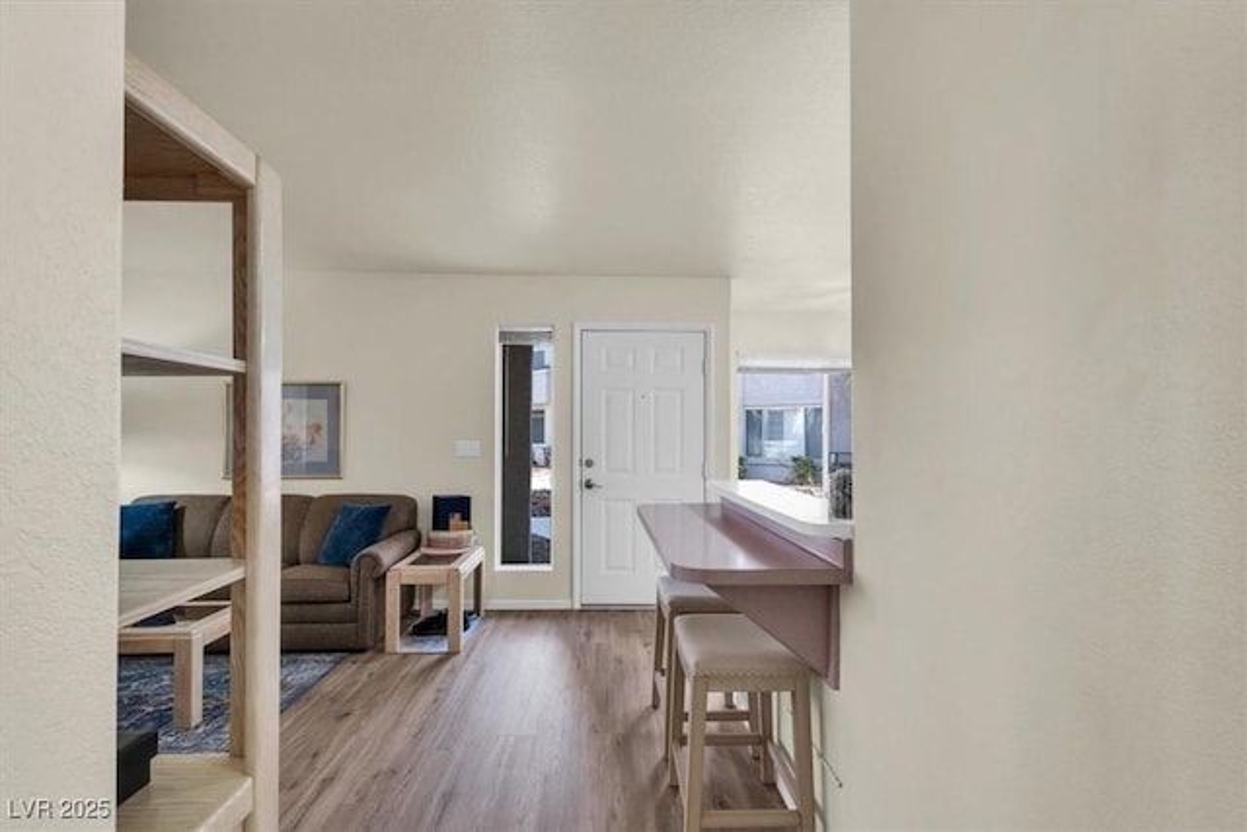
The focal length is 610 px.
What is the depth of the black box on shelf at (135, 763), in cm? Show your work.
Opposite edges: (119, 730), (119, 806)
True size ≈ 12.2 cm
Apparent size = 806 − 730 = 76 px
Distance from the camera = focal length × true size / apparent size = 610 × 12.2 / 76 = 97.9 cm
